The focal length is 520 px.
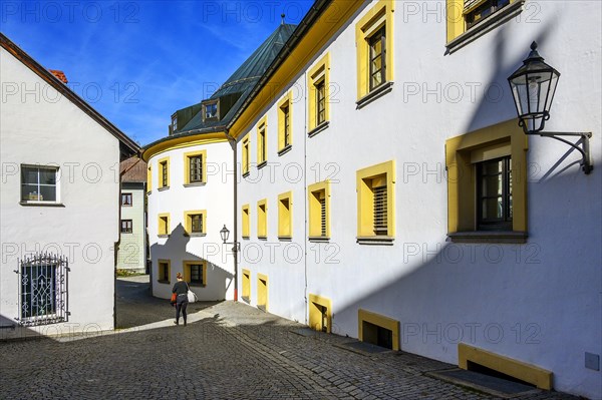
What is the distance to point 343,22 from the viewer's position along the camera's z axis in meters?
11.4

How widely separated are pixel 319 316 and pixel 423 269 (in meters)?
5.76

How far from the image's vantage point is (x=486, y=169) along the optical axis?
7.12 meters

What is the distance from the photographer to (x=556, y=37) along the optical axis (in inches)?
221

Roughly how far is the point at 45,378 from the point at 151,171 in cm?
2186

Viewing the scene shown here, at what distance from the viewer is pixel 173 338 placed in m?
13.8

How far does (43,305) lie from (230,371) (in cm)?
795

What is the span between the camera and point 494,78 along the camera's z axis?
6.56 metres

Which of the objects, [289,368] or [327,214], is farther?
[327,214]

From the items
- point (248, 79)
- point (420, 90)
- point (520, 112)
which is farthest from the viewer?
point (248, 79)

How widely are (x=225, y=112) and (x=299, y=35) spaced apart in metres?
15.0

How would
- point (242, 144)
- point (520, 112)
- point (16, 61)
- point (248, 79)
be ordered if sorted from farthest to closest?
point (248, 79), point (242, 144), point (16, 61), point (520, 112)

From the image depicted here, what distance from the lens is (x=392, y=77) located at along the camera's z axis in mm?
9117

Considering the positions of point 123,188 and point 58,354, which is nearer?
point 58,354

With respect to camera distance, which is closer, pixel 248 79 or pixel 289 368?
pixel 289 368

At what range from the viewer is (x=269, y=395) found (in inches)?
270

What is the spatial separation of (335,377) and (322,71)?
7920 millimetres

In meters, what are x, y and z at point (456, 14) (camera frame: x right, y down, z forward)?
(2.20, -2.64, 7.40)

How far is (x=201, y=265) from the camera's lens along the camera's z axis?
1017 inches

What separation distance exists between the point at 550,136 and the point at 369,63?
18.4ft

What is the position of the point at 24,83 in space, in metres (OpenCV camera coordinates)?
(-7.61, -3.20, 14.34)

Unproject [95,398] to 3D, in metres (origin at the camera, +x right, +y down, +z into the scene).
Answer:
(-2.78, 2.69, 7.05)

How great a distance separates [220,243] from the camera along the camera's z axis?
2509 cm
